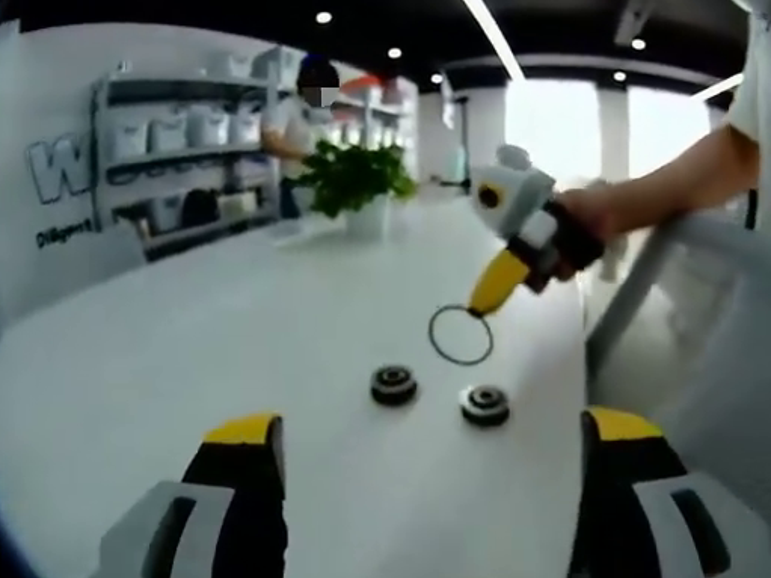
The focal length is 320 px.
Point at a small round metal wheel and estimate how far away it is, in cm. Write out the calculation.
Pixel: (393, 381)
Edge pixels: (371, 385), (417, 385)
Size in the image = 417 - 371 = 46 px
Actual size ≈ 4.1 cm
Depth = focal length · actual size / size in the image = 320 · 4.1 / 46 = 28.5 cm
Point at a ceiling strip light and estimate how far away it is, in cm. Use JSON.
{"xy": [480, 11], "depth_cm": 230.3}
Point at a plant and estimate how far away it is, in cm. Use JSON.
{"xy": [346, 177], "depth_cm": 85.3}
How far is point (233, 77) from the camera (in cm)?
173.2
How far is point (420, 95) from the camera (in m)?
5.036
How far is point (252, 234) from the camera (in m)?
1.094
